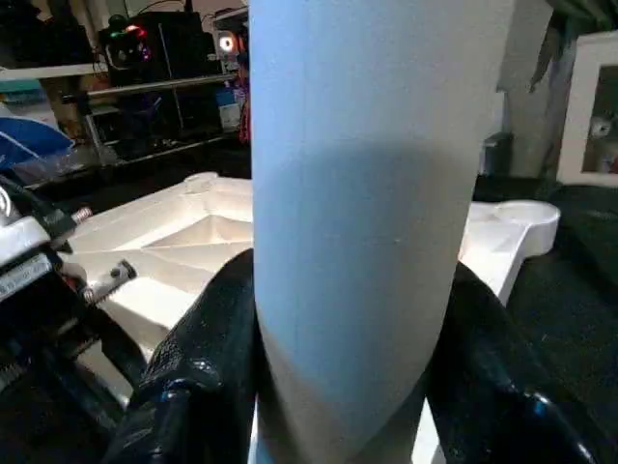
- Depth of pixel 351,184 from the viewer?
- 0.051 metres
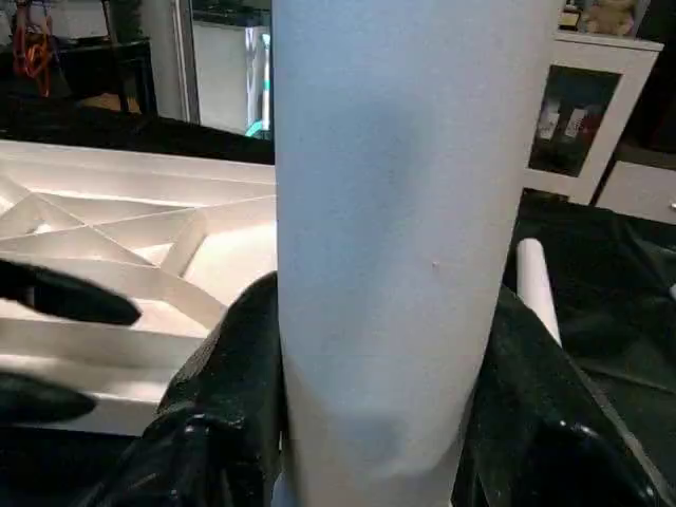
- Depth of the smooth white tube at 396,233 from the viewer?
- 0.060 metres
